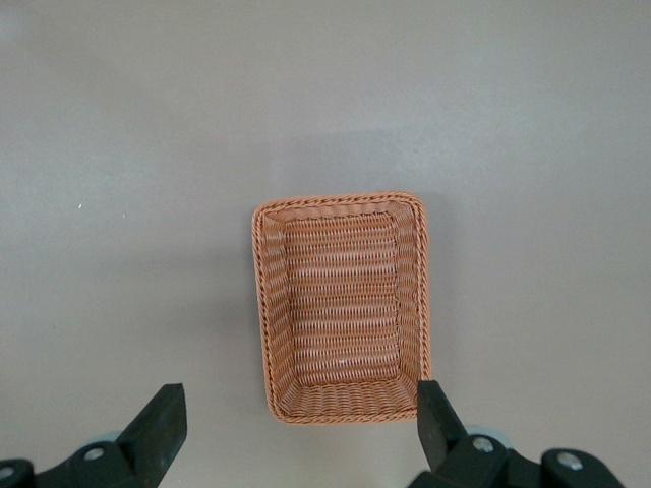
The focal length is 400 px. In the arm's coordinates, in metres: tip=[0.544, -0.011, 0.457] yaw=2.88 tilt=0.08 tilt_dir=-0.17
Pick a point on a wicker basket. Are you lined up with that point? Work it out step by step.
Wicker basket: pixel (342, 258)
Spot straight below the gripper: (342, 248)
Offset right in the image ≈ 0.000 m
Offset up in the image ≈ -0.016 m
Image right, in the arm's axes = (cos(yaw), sin(yaw)) = (cos(2.88), sin(2.88)) = (-0.966, 0.259)
Image up, in the arm's axes = (-sin(yaw), cos(yaw)) = (-0.259, -0.966)
Move = offset right × image right + offset up × image up = 0.000 × (-0.966, 0.259) + (-0.016) × (-0.259, -0.966) = (0.004, 0.015) m
Goal = tip + move = (0.544, -0.011) + (0.004, 0.015) = (0.548, 0.004) m
Distance to move = √(0.004² + 0.015²) = 0.016 m
Lined up (within 0.02 m)? 0.016 < 0.02, so yes
